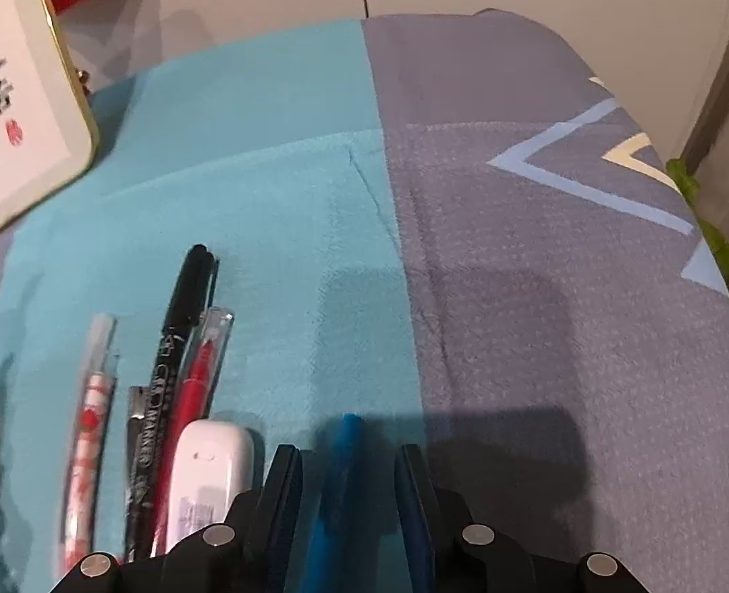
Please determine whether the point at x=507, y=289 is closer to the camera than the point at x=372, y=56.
yes
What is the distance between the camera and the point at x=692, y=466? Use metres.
0.106
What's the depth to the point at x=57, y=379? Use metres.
0.153
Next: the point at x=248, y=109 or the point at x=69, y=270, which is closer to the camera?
point at x=69, y=270
